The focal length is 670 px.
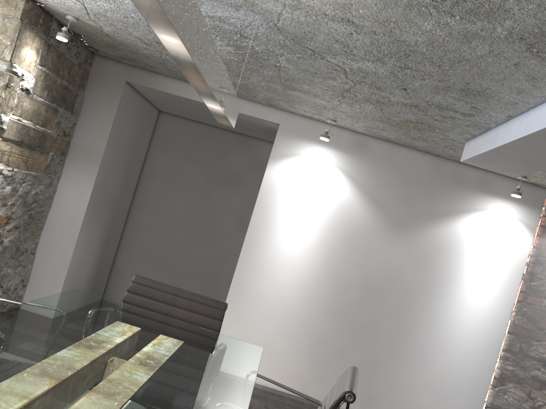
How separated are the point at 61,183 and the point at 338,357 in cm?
262

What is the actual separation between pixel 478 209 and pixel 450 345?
109 cm

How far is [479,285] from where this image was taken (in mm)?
5261

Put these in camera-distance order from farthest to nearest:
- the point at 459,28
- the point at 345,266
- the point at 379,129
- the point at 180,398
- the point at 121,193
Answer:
the point at 121,193 → the point at 345,266 → the point at 379,129 → the point at 459,28 → the point at 180,398

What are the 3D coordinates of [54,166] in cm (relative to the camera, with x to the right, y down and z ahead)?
(-170, -29, 520)

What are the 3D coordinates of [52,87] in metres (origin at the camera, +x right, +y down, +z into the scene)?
(-1.56, -0.83, 4.75)

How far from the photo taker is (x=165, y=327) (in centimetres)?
282

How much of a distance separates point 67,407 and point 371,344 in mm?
3967

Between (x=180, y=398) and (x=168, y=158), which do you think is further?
(x=168, y=158)

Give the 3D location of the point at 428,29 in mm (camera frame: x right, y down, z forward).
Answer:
(598, -671, 2580)

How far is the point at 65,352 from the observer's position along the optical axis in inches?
79.1

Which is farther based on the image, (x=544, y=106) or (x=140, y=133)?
(x=140, y=133)

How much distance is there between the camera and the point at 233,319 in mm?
5310

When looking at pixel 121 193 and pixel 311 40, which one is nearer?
pixel 311 40

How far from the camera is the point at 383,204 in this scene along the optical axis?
531 centimetres

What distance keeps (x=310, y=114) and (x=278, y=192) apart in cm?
66

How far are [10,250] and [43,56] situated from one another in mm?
1417

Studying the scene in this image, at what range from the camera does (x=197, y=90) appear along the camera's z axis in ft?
7.62

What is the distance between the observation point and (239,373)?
2.40 m

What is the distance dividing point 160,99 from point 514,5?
4213 millimetres

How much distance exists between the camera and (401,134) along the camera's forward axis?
192 inches

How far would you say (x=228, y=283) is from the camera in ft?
21.9

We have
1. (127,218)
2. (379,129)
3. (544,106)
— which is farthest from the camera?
(127,218)
